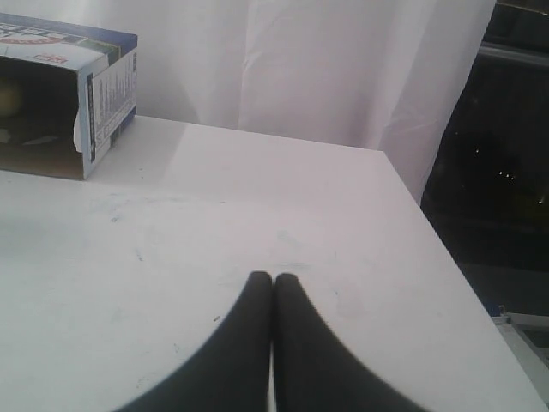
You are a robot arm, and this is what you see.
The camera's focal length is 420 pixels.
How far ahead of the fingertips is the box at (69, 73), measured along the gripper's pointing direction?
Estimated 14.2 inches.
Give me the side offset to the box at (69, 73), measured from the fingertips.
Something like 8.2 inches left.
